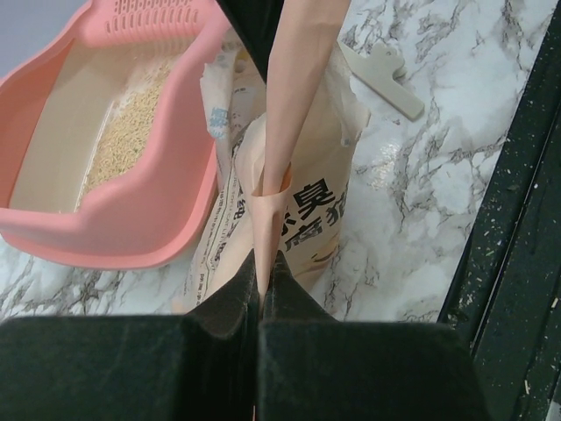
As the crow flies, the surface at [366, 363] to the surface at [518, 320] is 34.5 cm.
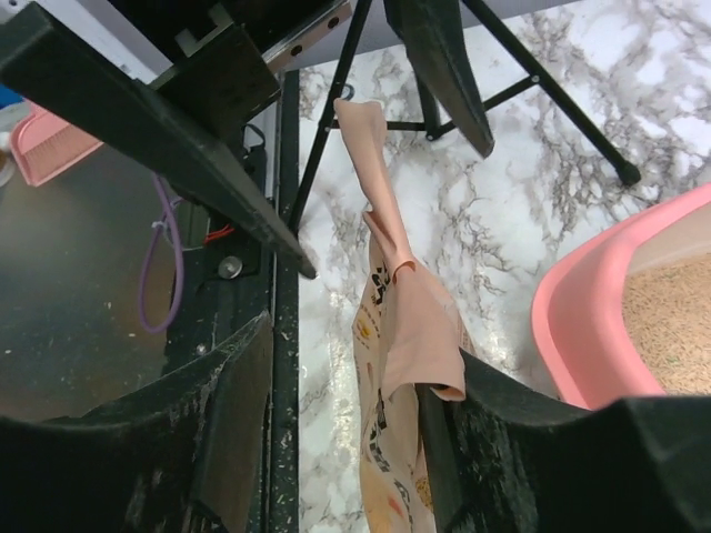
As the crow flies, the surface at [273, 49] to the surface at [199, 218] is 42.6 cm.
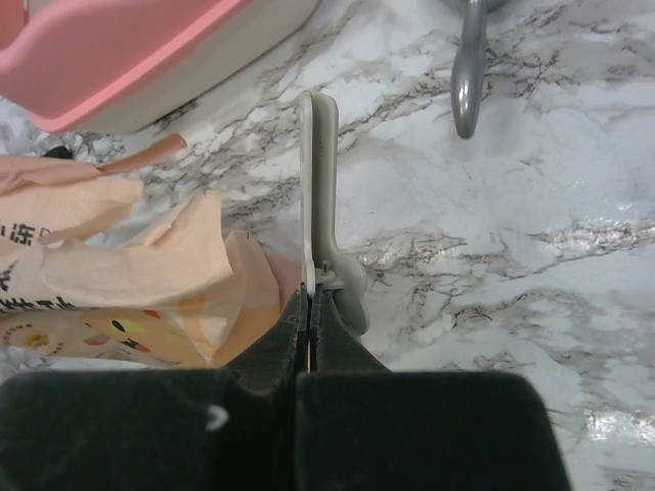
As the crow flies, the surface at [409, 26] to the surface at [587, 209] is 19.3 cm.
